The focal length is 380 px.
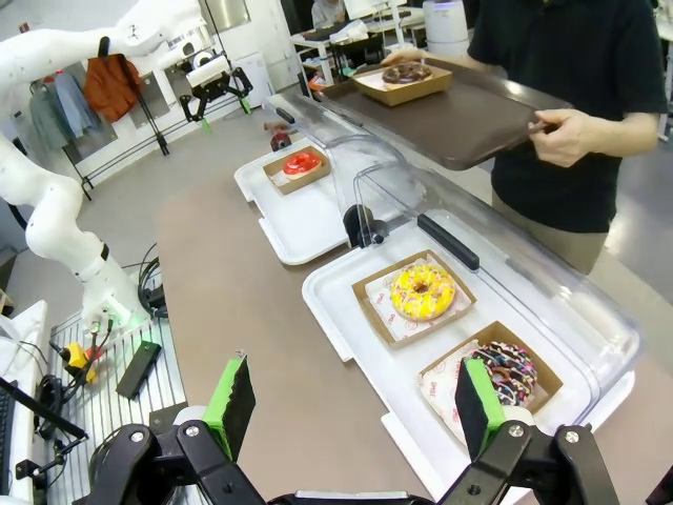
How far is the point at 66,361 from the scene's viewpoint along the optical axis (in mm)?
736

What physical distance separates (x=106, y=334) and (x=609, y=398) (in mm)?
1044

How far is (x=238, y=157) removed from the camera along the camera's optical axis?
2950mm

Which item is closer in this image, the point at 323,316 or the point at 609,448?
the point at 609,448

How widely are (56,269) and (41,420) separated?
7.766ft

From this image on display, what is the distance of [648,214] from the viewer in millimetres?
1656

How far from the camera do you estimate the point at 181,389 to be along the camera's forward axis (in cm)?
72.9

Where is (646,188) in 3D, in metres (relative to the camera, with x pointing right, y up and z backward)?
(1.906, 0.447, -1.782)

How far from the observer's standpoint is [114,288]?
0.856 m

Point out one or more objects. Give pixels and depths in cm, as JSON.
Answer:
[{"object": "yellow donut", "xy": [423, 293], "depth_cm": 55.1}, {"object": "dark sprinkled donut", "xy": [503, 372], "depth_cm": 42.3}]

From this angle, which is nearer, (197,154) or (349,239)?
(349,239)

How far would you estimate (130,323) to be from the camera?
88.2 centimetres

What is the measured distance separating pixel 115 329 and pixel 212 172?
7.311 ft

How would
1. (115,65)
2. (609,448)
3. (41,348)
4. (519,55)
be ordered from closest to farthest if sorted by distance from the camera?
1. (609,448)
2. (519,55)
3. (41,348)
4. (115,65)

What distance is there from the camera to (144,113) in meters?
3.404

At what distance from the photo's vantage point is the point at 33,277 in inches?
100.69

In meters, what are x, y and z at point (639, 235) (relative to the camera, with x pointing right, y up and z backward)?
(1.605, 0.138, -1.577)

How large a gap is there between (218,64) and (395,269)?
1.529 feet
